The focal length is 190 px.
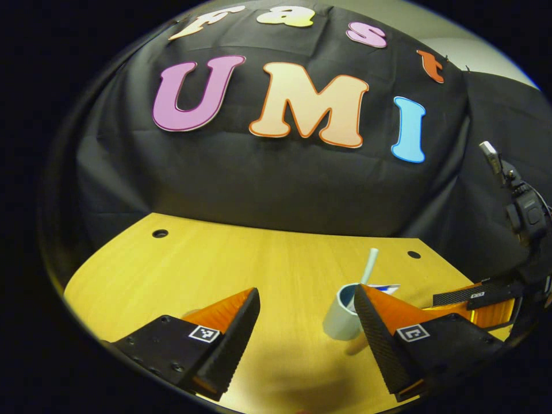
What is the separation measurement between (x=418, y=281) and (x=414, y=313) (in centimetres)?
46.0

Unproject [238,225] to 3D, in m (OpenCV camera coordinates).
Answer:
(-0.128, 0.069, 0.619)

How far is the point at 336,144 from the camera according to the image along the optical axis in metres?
0.507

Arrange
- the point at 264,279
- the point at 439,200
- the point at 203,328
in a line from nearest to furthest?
the point at 203,328 → the point at 264,279 → the point at 439,200

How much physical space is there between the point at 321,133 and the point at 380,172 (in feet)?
0.817

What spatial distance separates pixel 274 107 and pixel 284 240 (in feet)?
1.495

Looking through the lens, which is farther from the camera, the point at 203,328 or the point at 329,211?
the point at 329,211

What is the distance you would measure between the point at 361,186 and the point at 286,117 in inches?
13.65

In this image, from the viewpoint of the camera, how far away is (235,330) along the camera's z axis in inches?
3.21

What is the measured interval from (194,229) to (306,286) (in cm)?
39.6

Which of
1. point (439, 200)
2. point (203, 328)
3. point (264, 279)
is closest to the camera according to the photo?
point (203, 328)

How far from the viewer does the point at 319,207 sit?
0.587m

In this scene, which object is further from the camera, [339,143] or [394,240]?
[394,240]

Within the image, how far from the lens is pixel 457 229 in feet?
1.722

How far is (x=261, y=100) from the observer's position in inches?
17.85

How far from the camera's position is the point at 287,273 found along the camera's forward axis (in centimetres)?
40.8

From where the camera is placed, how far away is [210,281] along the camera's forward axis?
0.346 m

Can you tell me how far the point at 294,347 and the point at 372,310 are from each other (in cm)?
21.4

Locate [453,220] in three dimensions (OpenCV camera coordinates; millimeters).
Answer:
(816, 68, 558)

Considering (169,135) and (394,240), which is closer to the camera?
(169,135)

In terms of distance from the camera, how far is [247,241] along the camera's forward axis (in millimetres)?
530

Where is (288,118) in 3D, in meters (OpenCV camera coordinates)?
(0.026, -0.290, 0.479)

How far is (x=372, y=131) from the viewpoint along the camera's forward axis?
1.588 feet
